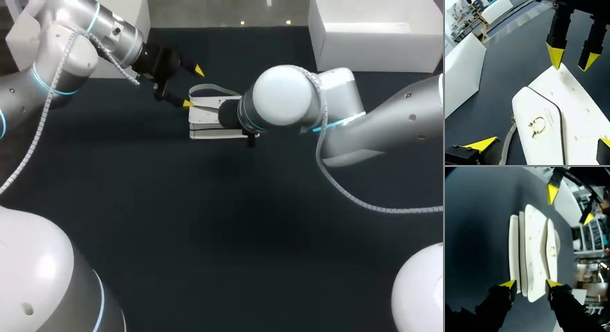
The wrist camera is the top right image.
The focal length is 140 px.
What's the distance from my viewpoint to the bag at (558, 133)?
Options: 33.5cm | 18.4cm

18.4cm

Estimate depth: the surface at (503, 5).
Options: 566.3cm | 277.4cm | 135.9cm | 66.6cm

135.9cm

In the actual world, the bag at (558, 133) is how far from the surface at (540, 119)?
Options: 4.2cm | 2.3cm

4.2cm

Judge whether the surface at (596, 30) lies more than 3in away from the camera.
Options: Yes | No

Yes

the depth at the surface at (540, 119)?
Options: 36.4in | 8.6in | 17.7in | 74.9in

8.6in

